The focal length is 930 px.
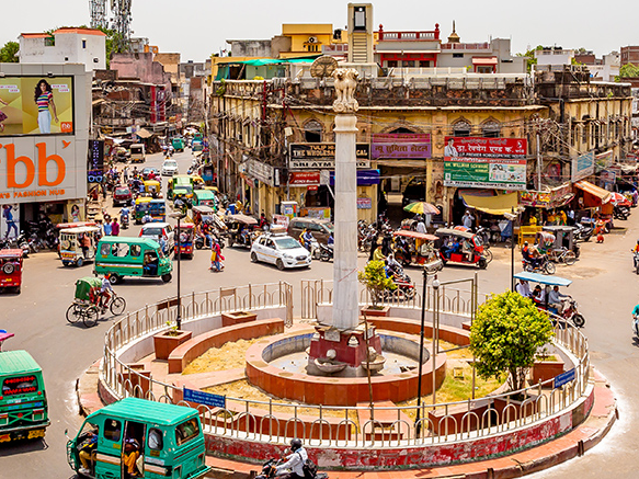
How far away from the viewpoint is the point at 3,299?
94.2 ft

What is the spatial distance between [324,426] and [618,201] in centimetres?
3424

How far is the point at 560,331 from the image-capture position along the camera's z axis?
2281cm

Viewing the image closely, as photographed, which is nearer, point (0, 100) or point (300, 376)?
point (300, 376)

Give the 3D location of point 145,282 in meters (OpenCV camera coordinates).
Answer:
(-6.01, 1.47, 32.11)

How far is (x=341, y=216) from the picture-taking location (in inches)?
758

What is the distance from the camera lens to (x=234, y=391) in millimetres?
19287

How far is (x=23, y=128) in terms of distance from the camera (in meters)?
38.6

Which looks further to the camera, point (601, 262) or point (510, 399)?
point (601, 262)

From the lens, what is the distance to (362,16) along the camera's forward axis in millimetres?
42906

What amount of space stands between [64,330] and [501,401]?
1286 centimetres

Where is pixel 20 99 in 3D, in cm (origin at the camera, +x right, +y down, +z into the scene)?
(-1244, -583, 3840)

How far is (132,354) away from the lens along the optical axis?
21.6 meters

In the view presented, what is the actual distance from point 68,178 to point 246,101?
1699 cm

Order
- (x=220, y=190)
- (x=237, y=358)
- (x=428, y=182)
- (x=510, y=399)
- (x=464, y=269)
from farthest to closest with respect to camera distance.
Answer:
(x=220, y=190), (x=428, y=182), (x=464, y=269), (x=237, y=358), (x=510, y=399)

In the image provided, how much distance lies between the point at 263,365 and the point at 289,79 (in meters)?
29.0

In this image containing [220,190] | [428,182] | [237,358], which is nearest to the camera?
[237,358]

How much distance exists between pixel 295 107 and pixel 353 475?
3164 cm

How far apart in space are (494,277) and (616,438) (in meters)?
16.3

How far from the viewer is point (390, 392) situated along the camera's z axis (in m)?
18.5

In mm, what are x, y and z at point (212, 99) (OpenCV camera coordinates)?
(-8668, -11323, 74932)

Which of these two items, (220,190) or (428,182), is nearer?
(428,182)

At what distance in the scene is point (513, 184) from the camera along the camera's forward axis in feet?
136
